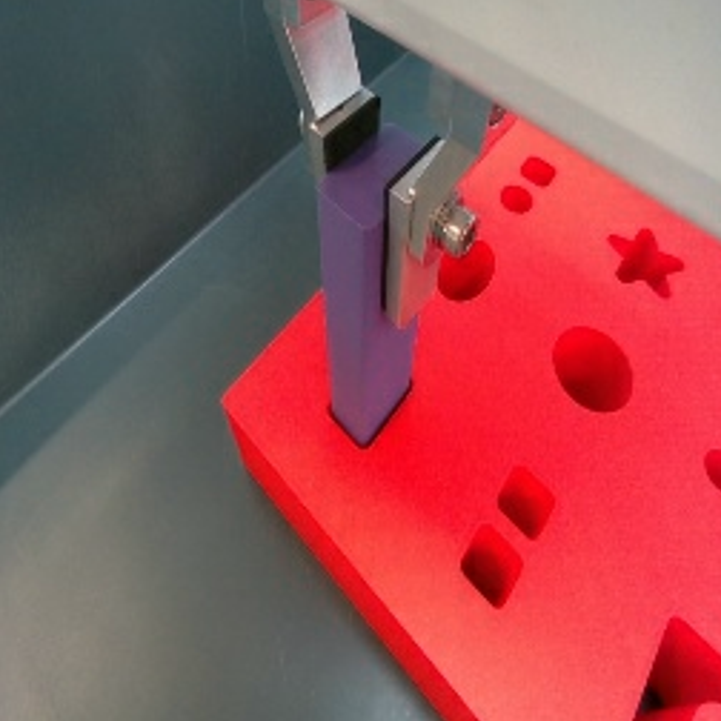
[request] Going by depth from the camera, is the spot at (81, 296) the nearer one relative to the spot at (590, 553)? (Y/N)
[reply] N
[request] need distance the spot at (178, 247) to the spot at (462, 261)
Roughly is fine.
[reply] About 0.19 meters apart.
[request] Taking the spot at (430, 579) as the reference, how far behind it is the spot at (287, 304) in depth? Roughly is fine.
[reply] Roughly 0.12 meters.
